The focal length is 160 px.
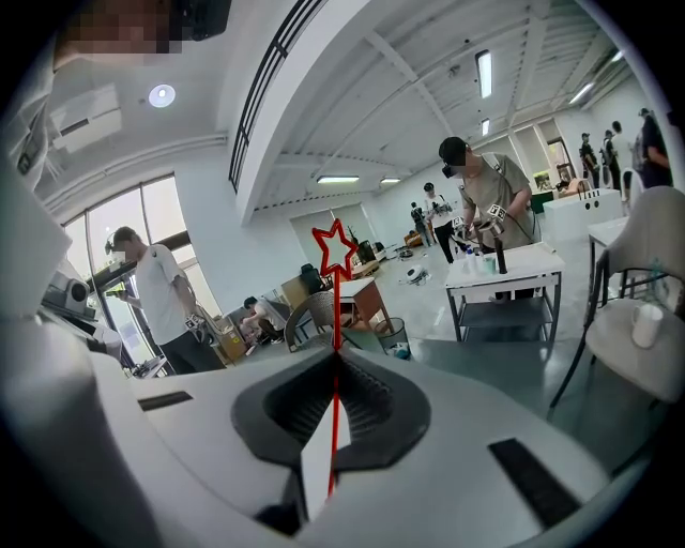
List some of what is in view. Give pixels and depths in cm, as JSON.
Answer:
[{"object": "red outline star", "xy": [334, 252], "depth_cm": 494.9}]

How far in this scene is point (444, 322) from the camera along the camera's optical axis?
164.6cm

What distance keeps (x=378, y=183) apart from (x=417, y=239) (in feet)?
7.960

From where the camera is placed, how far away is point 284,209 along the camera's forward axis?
4137 millimetres

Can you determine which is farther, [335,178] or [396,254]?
[396,254]

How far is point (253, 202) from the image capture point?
268.5cm

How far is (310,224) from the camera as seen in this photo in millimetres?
4601

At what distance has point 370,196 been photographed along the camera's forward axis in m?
5.943

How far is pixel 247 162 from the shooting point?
6.590 ft

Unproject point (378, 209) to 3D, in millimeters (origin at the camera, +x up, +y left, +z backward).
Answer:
(2410, -1483, -6093)

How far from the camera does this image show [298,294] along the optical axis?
3948mm

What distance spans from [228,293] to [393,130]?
4.735 meters

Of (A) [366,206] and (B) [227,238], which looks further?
(A) [366,206]

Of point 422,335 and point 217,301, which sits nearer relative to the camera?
point 422,335

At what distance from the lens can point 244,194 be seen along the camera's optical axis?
8.329ft

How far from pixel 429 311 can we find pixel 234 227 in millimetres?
4237

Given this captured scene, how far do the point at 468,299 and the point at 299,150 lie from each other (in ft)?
10.664

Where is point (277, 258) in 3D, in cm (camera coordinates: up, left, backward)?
(28.2, 158.4, -386.8)
